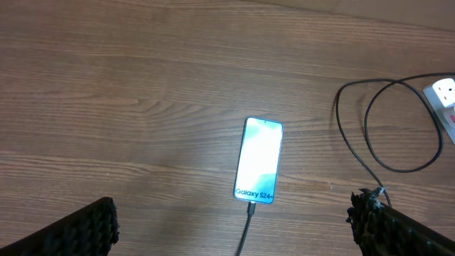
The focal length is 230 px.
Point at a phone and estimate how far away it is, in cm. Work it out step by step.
Position in the image: (254, 185)
Edge pixels: (252, 201), (266, 119)
Size in the image = √((266 - 252)² + (201 - 119)²) = 83 px
Actual size ≈ 15.8 cm
Depth = focal length · actual size / size in the image = 230 · 15.8 / 83 = 43.8 cm
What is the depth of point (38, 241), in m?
0.063
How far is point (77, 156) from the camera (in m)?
0.416
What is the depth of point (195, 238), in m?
0.412
